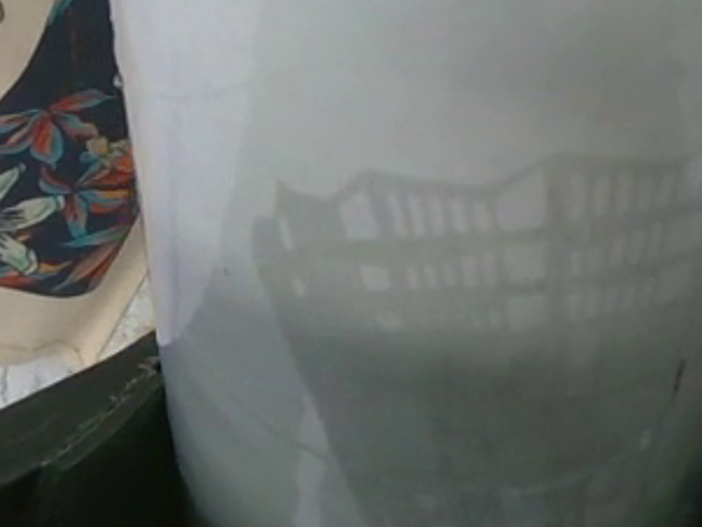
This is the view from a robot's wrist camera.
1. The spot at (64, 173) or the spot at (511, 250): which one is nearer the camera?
The spot at (511, 250).
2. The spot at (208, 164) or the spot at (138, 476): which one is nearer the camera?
The spot at (208, 164).
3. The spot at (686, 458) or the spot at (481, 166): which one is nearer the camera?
The spot at (481, 166).
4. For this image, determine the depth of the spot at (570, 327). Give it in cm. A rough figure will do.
7 cm.
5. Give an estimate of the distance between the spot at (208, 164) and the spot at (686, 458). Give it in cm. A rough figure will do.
5 cm.
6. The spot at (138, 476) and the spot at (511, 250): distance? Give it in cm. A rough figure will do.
5 cm.
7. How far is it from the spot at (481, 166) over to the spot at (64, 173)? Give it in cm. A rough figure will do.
40 cm.
